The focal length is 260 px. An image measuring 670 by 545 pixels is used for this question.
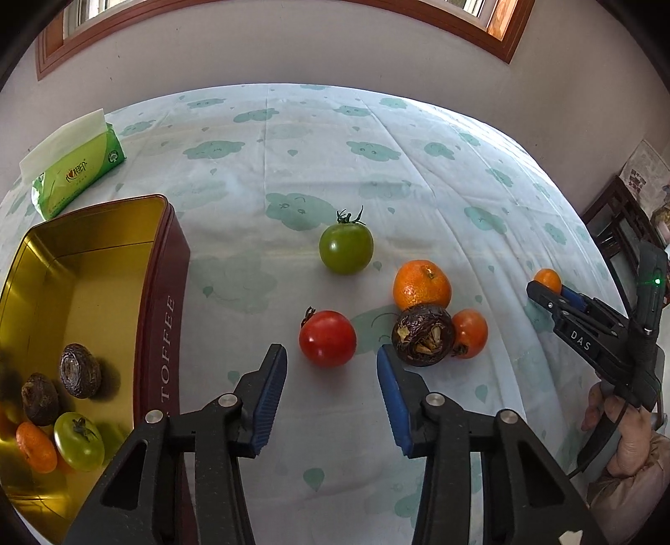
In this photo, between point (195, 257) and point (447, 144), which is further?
point (447, 144)

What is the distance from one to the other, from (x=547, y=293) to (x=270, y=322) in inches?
9.41

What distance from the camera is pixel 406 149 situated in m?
0.300

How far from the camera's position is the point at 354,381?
5.73 inches

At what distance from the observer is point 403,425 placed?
0.233ft

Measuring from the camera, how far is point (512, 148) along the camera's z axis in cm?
45.8

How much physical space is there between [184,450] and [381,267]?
0.169m

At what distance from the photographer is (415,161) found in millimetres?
286

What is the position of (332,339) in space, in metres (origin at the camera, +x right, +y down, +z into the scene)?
(0.000, 0.028, 0.131)

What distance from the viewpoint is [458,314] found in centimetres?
15.7

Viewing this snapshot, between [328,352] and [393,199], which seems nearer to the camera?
[328,352]

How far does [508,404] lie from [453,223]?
0.581ft

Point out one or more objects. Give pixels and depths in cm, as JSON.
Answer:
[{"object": "red tomato", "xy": [328, 338], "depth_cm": 13.1}, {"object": "tin", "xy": [160, 268], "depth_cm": 11.6}]

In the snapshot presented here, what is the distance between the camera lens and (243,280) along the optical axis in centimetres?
16.6

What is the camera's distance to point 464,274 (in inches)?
8.02

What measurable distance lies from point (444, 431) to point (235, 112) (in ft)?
1.346

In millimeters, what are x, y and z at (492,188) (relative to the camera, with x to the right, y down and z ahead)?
(229, -138, 301)

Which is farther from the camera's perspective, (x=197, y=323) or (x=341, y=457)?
(x=197, y=323)
